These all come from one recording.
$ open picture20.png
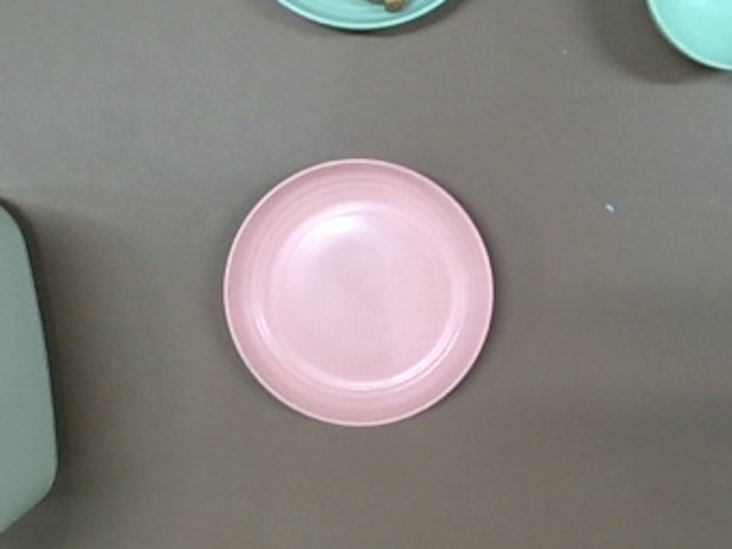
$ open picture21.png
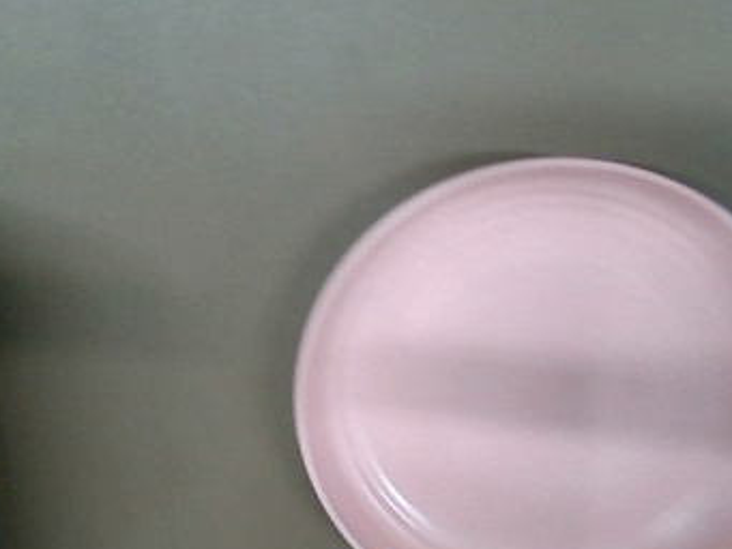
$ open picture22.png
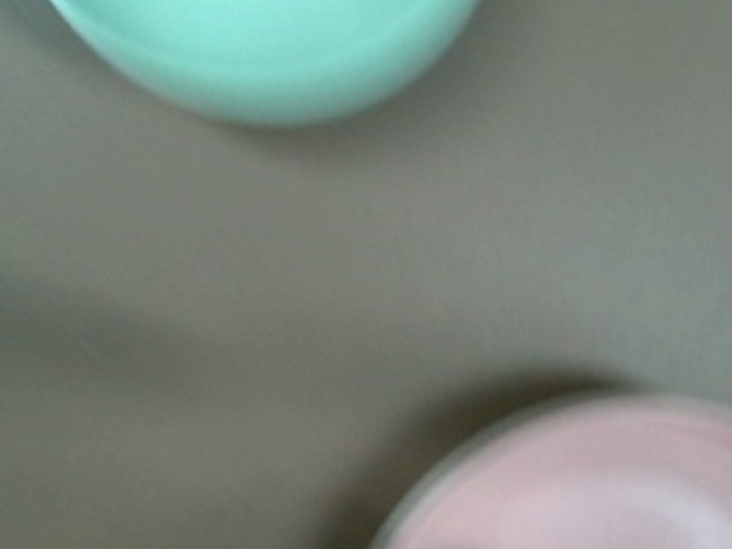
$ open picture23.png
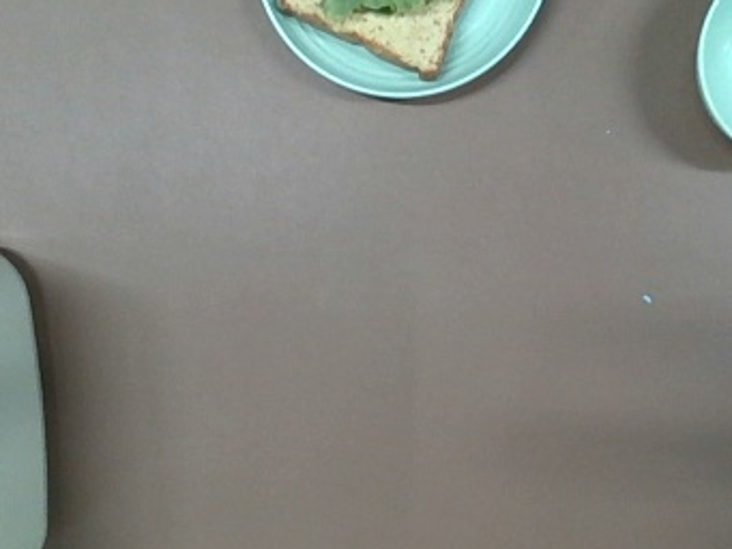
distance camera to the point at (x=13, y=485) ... 56 cm.
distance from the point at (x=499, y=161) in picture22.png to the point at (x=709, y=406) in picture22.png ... 11 cm.
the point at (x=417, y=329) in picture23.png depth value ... 59 cm.
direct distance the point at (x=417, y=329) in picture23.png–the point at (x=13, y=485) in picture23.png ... 29 cm.
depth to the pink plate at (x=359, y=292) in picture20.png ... 63 cm.
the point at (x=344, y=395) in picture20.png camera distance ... 63 cm.
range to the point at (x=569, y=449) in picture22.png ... 28 cm.
